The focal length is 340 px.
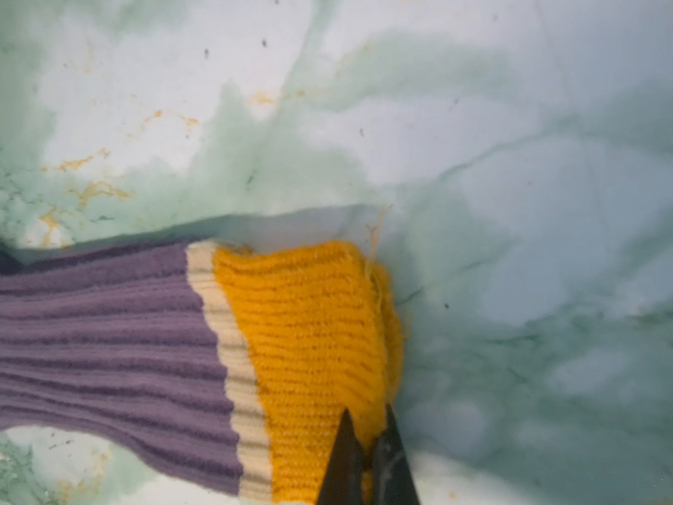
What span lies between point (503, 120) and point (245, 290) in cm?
7.5

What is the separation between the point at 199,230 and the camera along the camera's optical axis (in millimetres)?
106

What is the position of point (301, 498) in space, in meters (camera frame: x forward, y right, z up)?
(0.107, -0.010, -0.070)

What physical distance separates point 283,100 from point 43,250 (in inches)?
4.91

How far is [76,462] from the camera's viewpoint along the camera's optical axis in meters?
0.185

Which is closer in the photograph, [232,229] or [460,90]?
[460,90]

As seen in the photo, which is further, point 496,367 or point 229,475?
point 229,475

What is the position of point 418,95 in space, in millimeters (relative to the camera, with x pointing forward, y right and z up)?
(70, 18, 32)

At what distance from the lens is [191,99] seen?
9.3cm

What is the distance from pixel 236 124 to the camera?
9.0 centimetres

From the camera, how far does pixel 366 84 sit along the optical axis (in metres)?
0.073

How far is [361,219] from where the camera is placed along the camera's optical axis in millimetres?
83

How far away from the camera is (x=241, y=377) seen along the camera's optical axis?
0.352 ft

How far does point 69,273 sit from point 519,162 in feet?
0.493

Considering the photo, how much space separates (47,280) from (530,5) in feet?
0.562

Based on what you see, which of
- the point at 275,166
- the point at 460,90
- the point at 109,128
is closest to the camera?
the point at 460,90

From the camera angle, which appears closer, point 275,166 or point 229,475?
point 275,166

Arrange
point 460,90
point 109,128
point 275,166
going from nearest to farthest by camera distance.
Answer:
point 460,90 → point 275,166 → point 109,128

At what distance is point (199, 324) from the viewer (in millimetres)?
109

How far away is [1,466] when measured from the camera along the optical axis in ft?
0.740

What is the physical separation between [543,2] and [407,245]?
0.051 m

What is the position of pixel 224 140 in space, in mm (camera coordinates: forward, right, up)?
(93, -30, 29)
